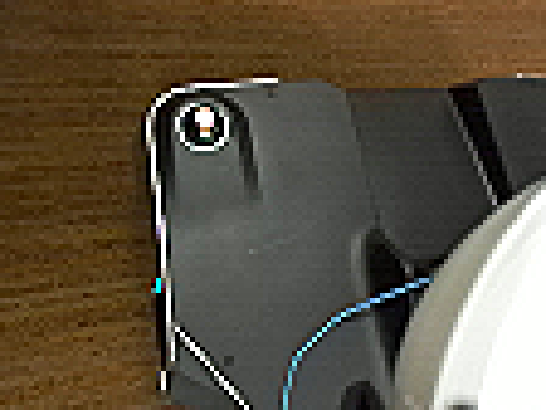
depth of the spot at (285, 236) (inches): 18.1
nearer item, the spot at (12, 2) vs the spot at (348, 305): spot at (348, 305)
the spot at (31, 70) observed depth (inches): 27.8
